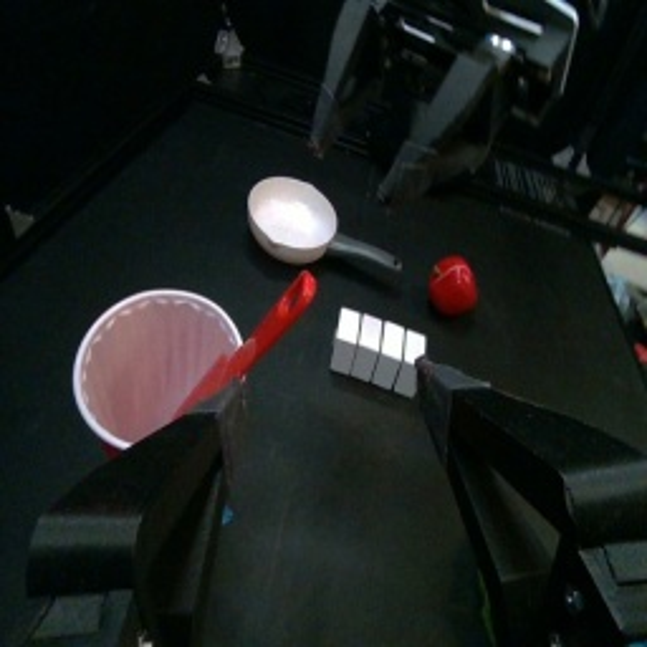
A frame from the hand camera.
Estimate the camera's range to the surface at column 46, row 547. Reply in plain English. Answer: Depth: 6.8 centimetres.
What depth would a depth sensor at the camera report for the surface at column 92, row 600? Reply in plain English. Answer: The camera is 6.8 centimetres from the surface at column 92, row 600.
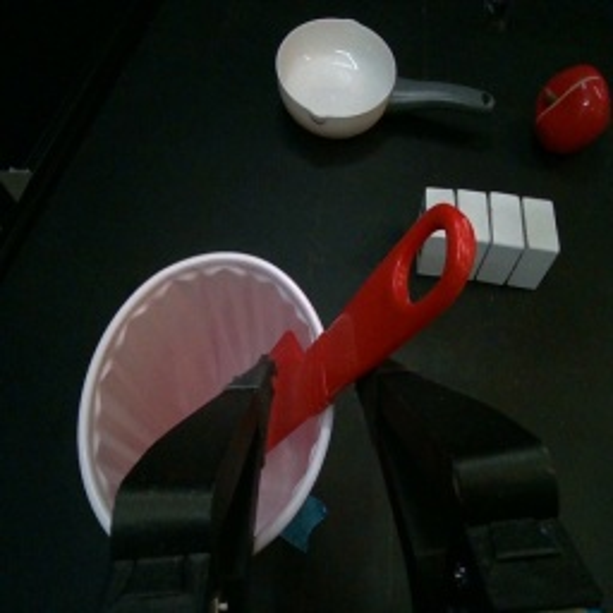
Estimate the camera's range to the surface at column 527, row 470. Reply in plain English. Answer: Depth: 7.2 centimetres.
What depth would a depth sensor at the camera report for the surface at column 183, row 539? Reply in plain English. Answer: The camera is 6.9 centimetres from the surface at column 183, row 539.
